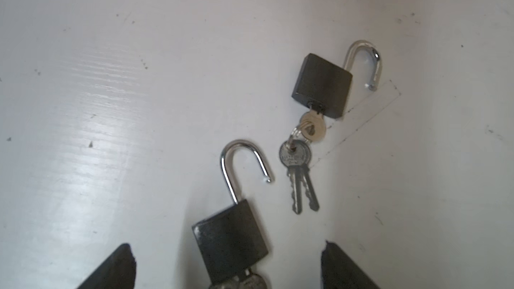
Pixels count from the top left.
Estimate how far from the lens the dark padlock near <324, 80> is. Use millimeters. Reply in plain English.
I'd say 147 mm.
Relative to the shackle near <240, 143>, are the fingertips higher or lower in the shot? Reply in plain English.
In the shot, the fingertips appear lower than the shackle near <240, 143>.
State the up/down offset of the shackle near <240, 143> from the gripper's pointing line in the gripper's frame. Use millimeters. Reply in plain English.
11 mm up relative to the gripper axis.
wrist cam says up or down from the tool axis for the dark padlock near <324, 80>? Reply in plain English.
In the picture, up.
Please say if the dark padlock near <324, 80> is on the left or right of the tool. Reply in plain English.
The dark padlock near <324, 80>? right.
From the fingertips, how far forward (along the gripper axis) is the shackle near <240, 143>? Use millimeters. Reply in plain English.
61 mm.
